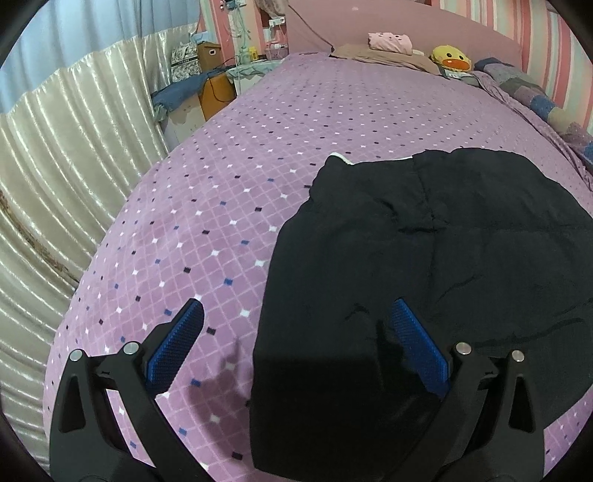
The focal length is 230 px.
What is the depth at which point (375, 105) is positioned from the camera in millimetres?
490

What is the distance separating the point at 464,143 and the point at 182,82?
5.723ft

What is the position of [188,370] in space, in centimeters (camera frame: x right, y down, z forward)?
(-9.4, 11.4, 16.3)

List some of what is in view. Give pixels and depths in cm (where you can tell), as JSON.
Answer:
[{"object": "purple dotted bedspread", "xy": [241, 167], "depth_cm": 33.7}, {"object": "black garment", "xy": [426, 241]}, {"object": "pink folded cloth", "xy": [389, 42]}, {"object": "yellow duck plush", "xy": [450, 59]}, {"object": "cluttered bedside stand", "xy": [211, 74], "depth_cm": 131.7}, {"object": "shiny cream curtain", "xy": [56, 167]}]

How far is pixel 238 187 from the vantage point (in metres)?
0.31

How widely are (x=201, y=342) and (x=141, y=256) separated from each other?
0.15m

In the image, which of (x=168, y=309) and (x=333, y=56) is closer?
(x=168, y=309)

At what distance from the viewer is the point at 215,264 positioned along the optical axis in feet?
0.75

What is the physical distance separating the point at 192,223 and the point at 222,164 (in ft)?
0.43

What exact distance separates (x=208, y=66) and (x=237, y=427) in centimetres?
207.2

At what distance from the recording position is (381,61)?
3.170ft

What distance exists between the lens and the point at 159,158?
1205 millimetres

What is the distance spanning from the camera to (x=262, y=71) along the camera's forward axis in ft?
4.30

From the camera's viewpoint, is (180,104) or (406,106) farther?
(180,104)

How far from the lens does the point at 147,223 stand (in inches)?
11.23

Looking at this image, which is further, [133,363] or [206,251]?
[206,251]

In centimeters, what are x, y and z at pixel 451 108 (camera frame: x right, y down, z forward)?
(49.0, -41.3, 51.2)

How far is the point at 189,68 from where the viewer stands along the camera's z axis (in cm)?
124.2
